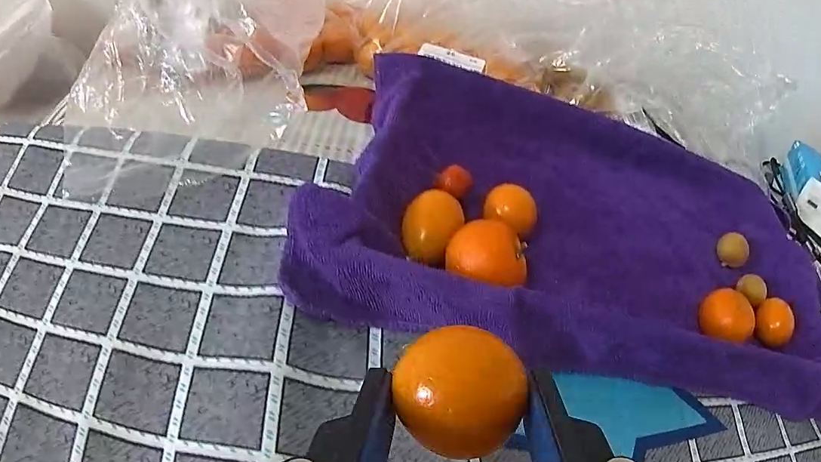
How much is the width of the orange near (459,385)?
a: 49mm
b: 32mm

b

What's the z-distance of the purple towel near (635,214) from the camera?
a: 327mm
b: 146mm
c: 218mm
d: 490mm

a

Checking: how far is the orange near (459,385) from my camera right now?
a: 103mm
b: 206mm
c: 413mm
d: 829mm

a

